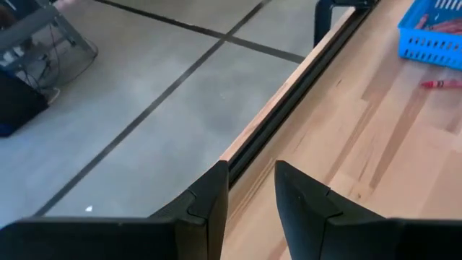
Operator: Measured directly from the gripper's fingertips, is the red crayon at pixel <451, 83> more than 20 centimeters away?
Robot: yes
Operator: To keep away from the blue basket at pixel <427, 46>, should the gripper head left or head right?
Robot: left
